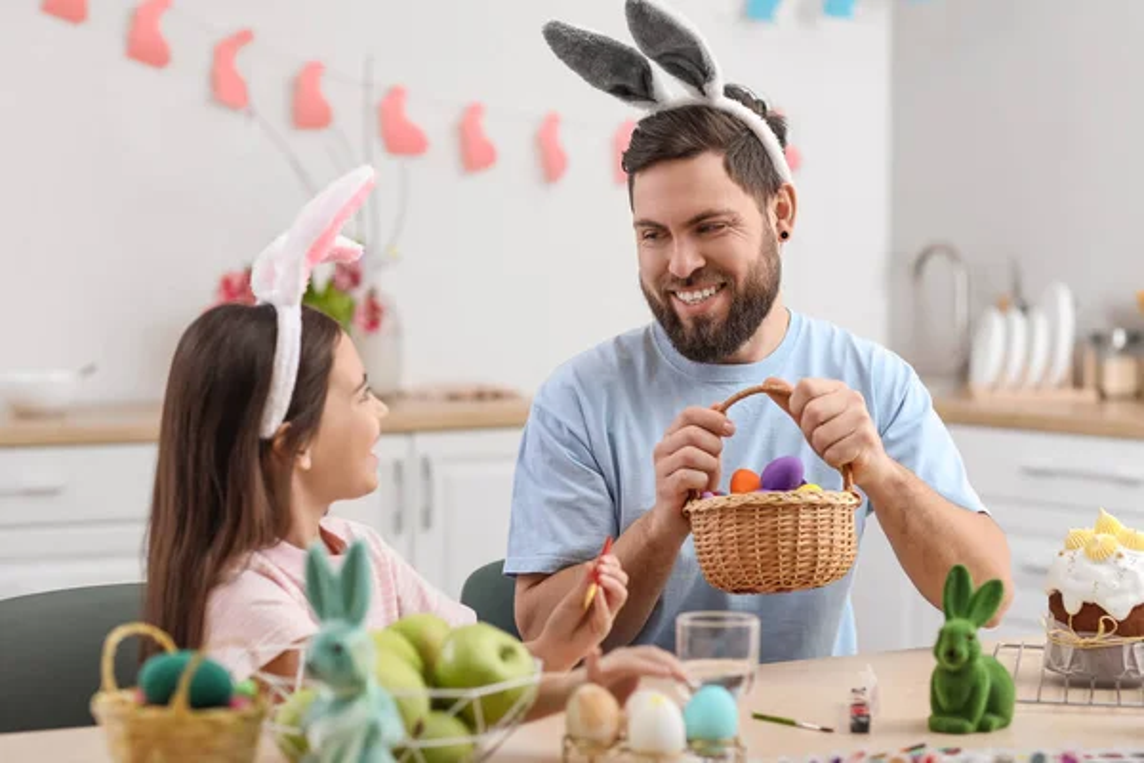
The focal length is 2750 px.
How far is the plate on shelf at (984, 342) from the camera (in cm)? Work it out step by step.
Edges: (992, 305), (983, 389)
Real size ≈ 16.4 cm
Size in the image = √((992 − 983)² + (389 − 305)²) = 84 px
Distance from the camera = focal length × real size / size in the image = 2750 × 16.4 / 84 = 536.9 cm
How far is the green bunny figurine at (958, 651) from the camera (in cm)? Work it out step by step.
Edges: (962, 565), (957, 734)
Real size ≈ 14.6 cm
Size in the image = √((962 − 957)² + (734 − 565)²) = 169 px
Distance from the camera = focal length × real size / size in the image = 2750 × 14.6 / 169 = 237.6 cm
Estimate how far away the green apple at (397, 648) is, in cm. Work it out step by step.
Edges: (371, 633), (423, 664)
Real size ≈ 4.7 cm
Size in the image = √((423 − 371)² + (664 − 633)²) = 61 px
Distance from the camera = focal length × real size / size in the image = 2750 × 4.7 / 61 = 211.9 cm
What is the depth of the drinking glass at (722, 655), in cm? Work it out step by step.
Edges: (739, 612), (739, 701)
Real size ≈ 7.3 cm
Size in the image = 701 − 612 = 89 px
Distance from the camera = focal length × real size / size in the image = 2750 × 7.3 / 89 = 225.6 cm
